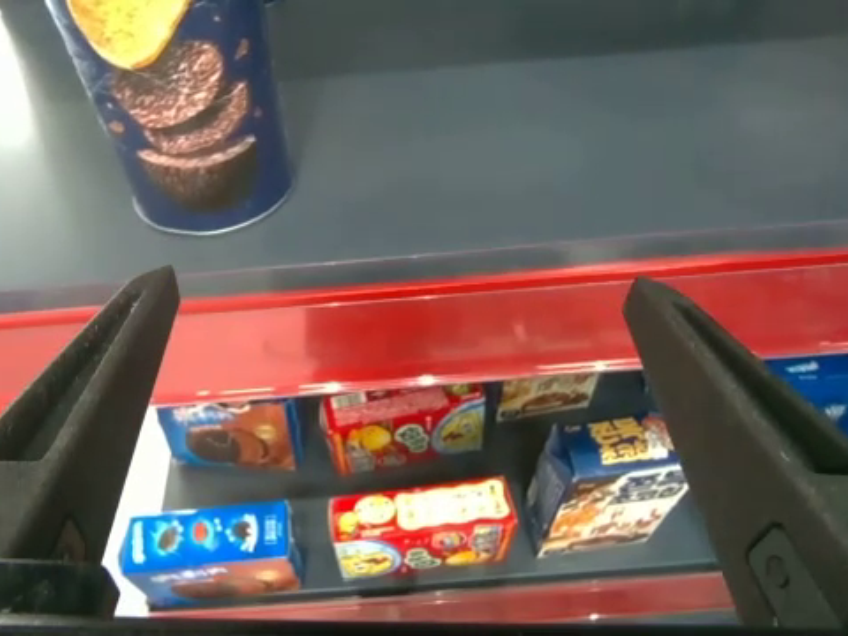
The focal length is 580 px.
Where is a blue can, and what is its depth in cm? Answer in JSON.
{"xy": [168, 53], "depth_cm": 16.9}
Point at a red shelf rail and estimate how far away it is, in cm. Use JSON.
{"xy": [483, 327], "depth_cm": 20.5}
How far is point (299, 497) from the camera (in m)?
0.563
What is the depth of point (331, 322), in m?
0.203
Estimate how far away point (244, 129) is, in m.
0.195
